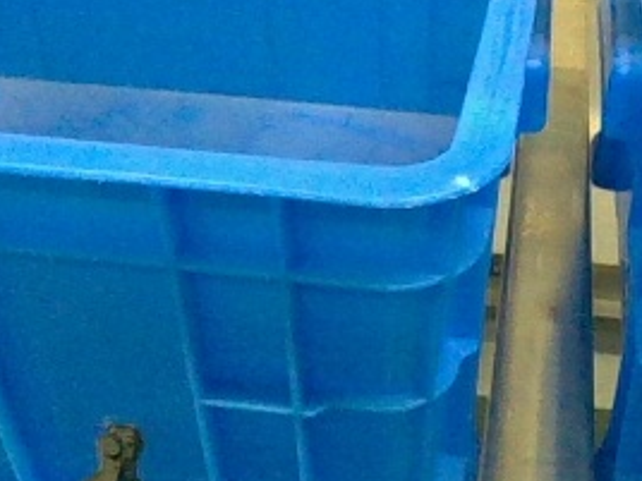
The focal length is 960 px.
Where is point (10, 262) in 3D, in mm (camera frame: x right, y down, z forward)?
(-78, 6, 257)

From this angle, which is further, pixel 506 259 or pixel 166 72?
pixel 166 72

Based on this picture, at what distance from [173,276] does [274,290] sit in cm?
2.5

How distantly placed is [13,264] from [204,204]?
0.060 metres

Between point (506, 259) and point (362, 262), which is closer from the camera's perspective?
point (362, 262)

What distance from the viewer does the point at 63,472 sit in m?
0.311

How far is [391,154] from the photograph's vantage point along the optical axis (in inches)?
20.45

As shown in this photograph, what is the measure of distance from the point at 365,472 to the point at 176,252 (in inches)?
3.72

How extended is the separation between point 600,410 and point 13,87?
0.396 metres

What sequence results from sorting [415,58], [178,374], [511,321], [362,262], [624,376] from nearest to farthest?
[362,262] → [178,374] → [624,376] → [511,321] → [415,58]

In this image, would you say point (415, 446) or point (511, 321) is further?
point (511, 321)

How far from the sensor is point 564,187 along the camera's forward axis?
0.463 meters

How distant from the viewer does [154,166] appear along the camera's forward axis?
22.5 cm

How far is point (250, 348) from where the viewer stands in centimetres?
25.8

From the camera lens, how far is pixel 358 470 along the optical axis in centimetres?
28.6

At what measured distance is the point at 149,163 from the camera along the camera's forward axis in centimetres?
22.6

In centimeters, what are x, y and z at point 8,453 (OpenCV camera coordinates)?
(-9.3, 6.5, 30.1)

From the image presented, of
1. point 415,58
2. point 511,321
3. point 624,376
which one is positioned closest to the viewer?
point 624,376

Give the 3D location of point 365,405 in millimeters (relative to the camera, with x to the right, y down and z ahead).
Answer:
(13, 46, 264)

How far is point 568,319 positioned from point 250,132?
229 mm

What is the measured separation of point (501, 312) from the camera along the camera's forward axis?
39.8 centimetres

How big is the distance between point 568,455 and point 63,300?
0.588 feet

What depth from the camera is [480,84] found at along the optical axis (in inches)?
9.96
